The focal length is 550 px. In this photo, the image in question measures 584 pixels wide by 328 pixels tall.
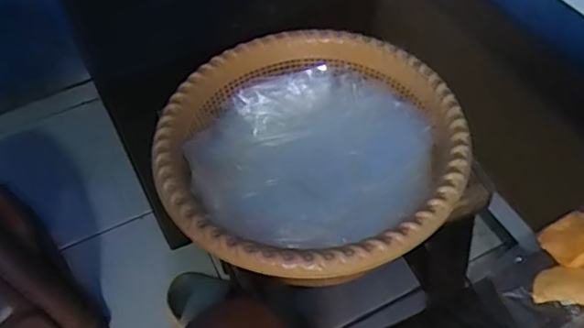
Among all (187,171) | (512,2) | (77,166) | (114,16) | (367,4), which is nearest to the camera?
(187,171)

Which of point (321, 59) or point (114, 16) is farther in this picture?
point (114, 16)

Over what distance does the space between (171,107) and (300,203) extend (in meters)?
0.146

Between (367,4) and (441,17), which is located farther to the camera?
(441,17)

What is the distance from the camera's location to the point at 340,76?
558 millimetres

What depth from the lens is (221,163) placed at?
0.523 m

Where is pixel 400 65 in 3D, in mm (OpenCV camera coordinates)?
(103, -94, 523)

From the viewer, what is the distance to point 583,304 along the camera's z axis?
0.480m

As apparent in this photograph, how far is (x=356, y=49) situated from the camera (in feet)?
1.786

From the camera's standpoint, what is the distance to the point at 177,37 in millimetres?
1001

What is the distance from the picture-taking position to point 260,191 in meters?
0.512

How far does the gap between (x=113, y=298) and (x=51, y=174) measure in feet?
1.484

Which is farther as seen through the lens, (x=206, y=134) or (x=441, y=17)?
(x=441, y=17)

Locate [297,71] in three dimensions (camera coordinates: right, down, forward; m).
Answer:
(0.005, -0.094, 0.560)

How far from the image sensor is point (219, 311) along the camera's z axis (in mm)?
441

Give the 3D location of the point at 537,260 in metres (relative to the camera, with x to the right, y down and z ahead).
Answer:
(0.230, 0.090, 0.514)

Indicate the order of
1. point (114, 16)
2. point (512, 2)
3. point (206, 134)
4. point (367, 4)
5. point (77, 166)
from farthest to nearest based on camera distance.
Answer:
1. point (77, 166)
2. point (512, 2)
3. point (114, 16)
4. point (367, 4)
5. point (206, 134)

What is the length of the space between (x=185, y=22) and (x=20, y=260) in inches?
18.27

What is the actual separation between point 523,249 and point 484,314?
8.4 cm

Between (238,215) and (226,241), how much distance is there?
0.084 meters

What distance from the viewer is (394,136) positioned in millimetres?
506

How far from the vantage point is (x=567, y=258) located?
19.49 inches

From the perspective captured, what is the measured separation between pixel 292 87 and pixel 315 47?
0.046 m
